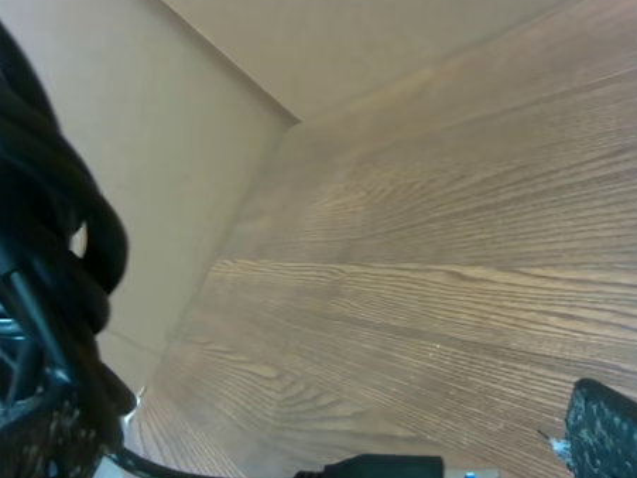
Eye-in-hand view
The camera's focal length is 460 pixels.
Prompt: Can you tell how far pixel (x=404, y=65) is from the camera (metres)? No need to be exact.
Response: It's roughly 0.77 metres from the lens.

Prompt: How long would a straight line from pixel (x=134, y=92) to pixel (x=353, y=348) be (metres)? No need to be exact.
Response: approx 0.75 metres

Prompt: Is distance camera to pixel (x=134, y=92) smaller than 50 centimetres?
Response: No.

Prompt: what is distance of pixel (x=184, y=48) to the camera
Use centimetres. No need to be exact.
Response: Roughly 101 centimetres from the viewpoint.

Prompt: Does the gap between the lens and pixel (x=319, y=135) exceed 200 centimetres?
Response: No.

